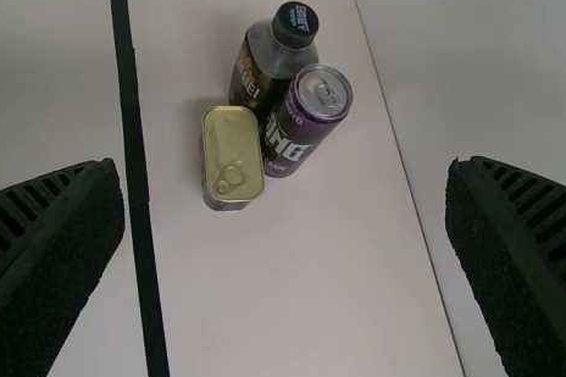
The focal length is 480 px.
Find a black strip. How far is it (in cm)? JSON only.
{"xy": [127, 59], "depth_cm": 52.5}
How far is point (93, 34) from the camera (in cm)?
52.2
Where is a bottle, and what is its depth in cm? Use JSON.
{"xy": [278, 49], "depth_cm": 43.3}
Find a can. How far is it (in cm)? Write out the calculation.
Location: (316, 101)
Edge pixels: (281, 103), (321, 140)
Size in the image = sqrt((321 - 281)^2 + (140 - 103)^2) = 54 px
Actual size ≈ 4.9 cm
Depth = focal length * actual size / size in the image = 480 * 4.9 / 54 = 43.6 cm
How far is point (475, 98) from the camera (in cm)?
48.5
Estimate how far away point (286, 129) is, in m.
0.438
